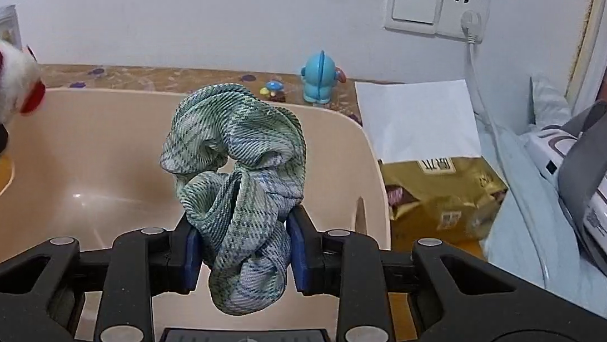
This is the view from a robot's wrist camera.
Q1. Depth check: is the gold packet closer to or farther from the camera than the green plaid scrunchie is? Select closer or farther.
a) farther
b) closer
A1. a)

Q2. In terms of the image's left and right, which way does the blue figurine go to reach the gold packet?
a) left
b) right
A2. b)

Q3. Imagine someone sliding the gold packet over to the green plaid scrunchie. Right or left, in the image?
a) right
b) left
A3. b)

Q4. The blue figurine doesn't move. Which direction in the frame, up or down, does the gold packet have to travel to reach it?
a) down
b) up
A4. b)

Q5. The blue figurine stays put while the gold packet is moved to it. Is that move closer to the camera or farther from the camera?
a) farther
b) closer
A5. a)

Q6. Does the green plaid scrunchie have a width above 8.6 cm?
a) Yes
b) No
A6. b)

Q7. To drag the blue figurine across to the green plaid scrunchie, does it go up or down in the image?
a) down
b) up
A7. a)

